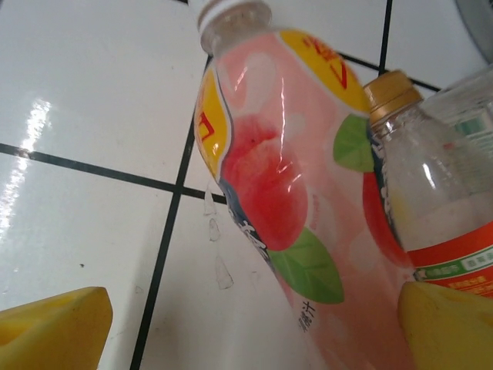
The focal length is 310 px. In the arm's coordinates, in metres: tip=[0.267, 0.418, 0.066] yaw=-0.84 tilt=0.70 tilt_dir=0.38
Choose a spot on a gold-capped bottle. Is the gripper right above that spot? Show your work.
Gold-capped bottle: at (439, 193)
Where the gripper would land: (221, 282)
Offset right in the image ≈ 0.085 m
Offset up in the image ≈ 0.037 m
Image right, in the arm's axes = (cos(yaw), sin(yaw)) = (cos(-0.84), sin(-0.84)) = (0.667, -0.745)
Image up, in the arm's axes = (-sin(yaw), cos(yaw)) = (0.745, 0.667)
Move = offset right × image right + offset up × image up = 0.085 × (0.667, -0.745) + 0.037 × (0.745, 0.667) = (0.084, -0.039) m
New position = tip + move = (0.267, 0.418) + (0.084, -0.039) = (0.351, 0.379) m
Distance to move = √(0.084² + (-0.039)²) = 0.093 m
Lined up (within 0.02 m)? 0.093 ≥ 0.02, so no
